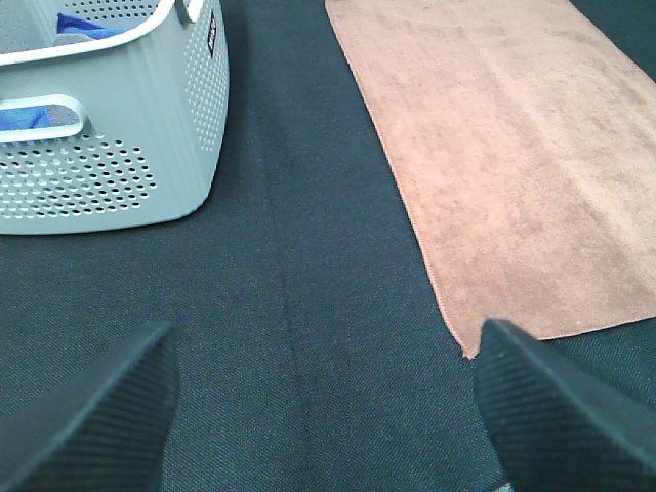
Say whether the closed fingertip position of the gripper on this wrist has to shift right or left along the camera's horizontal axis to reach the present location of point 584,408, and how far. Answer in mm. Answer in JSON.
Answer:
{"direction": "right", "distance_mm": 40}

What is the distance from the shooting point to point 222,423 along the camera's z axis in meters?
0.346

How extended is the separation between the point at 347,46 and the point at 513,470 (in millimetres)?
602

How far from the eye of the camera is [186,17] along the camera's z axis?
376 millimetres

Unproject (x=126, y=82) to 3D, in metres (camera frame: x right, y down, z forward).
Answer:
(-0.133, -0.094, 0.339)

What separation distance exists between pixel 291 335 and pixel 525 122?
13.42 inches

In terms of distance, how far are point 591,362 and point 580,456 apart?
1.097ft

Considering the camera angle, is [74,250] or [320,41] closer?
[74,250]

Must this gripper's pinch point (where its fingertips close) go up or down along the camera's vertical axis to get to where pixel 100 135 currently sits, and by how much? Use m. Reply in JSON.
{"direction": "up", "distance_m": 0.096}

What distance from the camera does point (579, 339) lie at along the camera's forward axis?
38.0 centimetres

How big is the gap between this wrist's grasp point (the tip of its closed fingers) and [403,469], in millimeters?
243

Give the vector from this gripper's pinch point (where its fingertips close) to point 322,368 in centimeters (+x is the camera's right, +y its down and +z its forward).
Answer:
(-0.3, 7.4, 24.8)

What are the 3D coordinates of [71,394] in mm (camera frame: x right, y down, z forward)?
(-42, 28, 84)

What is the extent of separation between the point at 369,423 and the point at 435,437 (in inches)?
1.71

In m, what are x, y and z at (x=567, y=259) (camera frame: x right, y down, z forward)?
(0.202, 0.030, 0.427)

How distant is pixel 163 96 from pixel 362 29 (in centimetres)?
37.9

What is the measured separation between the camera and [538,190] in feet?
1.565

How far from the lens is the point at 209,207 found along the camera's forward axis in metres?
0.474

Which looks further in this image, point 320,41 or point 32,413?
point 320,41

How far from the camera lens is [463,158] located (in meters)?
0.506

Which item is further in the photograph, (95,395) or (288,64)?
(288,64)

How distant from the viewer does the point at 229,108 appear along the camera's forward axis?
1.861 feet

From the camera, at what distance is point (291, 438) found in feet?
1.109

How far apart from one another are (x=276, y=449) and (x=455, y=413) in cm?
12.3

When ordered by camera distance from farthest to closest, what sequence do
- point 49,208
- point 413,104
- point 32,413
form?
point 413,104
point 49,208
point 32,413

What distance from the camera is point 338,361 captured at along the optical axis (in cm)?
37.2

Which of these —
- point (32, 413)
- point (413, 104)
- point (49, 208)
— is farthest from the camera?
point (413, 104)
